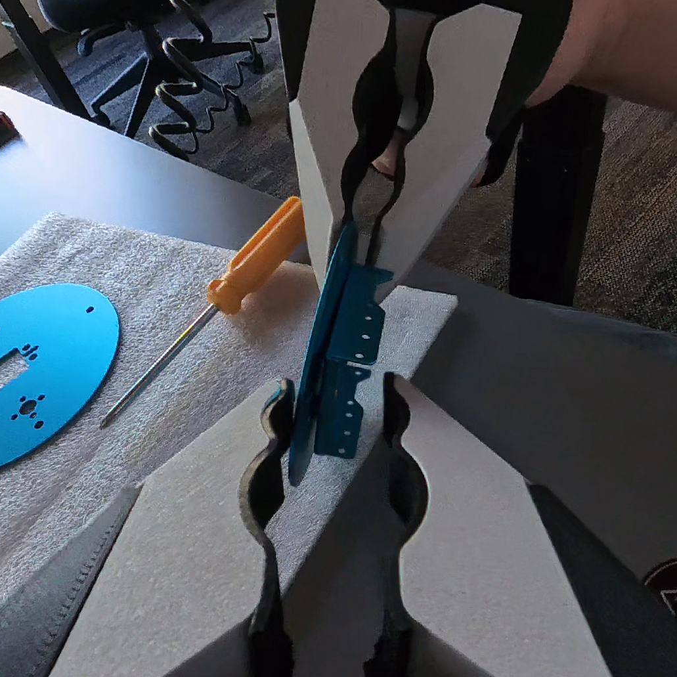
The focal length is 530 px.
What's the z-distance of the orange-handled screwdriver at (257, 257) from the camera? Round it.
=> ~25 centimeters
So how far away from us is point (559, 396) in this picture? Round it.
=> ~19 centimeters
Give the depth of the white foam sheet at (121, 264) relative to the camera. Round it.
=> ~30 centimeters
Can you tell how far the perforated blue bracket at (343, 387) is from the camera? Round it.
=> ~14 centimeters
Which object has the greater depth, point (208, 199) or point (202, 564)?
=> point (208, 199)
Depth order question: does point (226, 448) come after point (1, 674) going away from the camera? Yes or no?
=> yes
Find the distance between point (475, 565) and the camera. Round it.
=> ~7 centimeters
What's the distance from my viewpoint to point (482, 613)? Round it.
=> ~7 centimeters
